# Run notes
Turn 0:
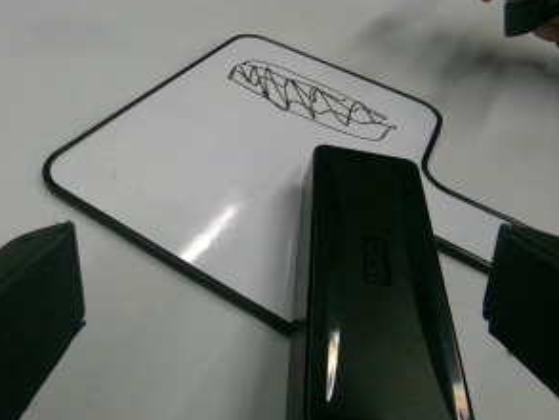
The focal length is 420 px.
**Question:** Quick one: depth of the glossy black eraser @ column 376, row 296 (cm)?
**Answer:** 14.2 cm

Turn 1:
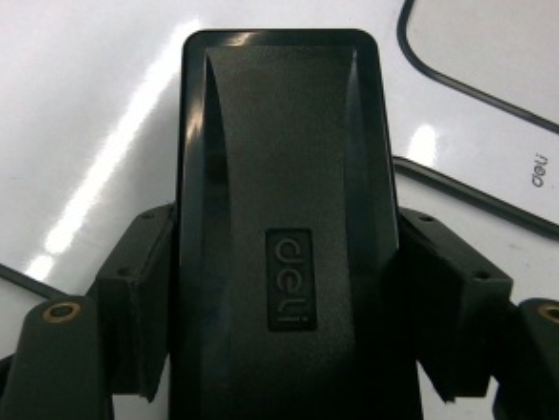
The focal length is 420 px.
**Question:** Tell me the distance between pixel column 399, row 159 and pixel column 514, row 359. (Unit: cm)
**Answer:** 8.9 cm

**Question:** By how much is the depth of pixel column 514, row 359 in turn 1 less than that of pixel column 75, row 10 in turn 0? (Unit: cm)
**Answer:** 24.4 cm

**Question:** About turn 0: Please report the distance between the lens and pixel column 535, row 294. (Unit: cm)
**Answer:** 8.0 cm

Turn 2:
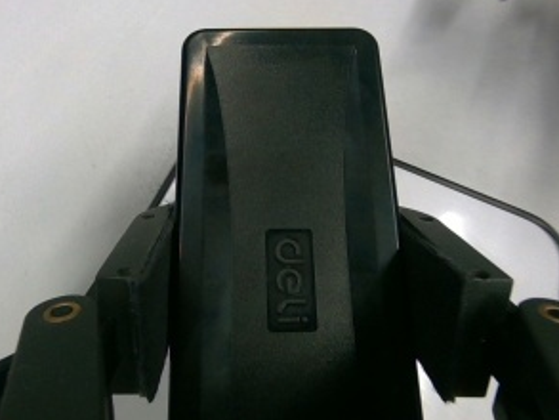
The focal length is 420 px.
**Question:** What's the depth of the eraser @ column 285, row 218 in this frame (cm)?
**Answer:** 8.4 cm

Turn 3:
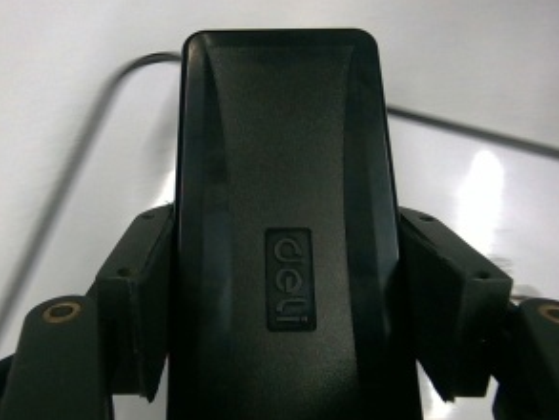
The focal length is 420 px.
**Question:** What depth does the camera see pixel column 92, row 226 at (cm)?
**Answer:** 12.6 cm

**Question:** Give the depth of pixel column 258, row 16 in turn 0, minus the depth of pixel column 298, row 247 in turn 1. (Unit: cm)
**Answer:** 27.5 cm

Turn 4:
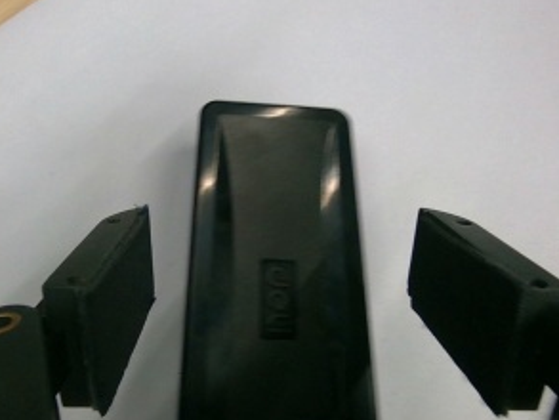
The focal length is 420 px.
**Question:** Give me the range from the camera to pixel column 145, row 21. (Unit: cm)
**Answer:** 18.3 cm

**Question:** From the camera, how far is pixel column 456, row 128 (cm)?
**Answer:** 18.6 cm

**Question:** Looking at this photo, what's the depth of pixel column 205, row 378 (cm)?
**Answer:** 8.9 cm

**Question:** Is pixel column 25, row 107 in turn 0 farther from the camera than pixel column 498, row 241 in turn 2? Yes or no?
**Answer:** yes

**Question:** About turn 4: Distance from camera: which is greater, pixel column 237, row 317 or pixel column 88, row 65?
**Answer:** pixel column 88, row 65

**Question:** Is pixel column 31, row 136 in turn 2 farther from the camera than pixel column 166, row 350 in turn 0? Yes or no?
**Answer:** yes

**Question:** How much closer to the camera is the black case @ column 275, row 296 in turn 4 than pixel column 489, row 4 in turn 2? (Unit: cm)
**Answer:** 13.4 cm

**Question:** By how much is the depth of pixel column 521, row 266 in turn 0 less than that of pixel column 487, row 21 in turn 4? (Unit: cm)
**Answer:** 13.1 cm

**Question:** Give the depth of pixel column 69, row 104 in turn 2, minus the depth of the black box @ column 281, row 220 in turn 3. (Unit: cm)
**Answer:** 10.0 cm

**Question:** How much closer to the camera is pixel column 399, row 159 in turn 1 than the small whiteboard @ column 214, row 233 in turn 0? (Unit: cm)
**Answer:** 4.2 cm

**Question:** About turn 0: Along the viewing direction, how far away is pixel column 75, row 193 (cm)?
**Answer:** 18.6 cm

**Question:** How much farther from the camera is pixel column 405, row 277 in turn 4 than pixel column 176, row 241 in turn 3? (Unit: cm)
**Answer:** 7.4 cm

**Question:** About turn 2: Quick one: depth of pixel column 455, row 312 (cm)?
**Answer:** 7.0 cm

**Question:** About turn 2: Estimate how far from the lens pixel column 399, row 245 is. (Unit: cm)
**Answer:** 8.5 cm

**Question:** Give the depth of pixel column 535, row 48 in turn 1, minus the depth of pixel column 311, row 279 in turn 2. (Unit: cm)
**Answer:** 9.6 cm

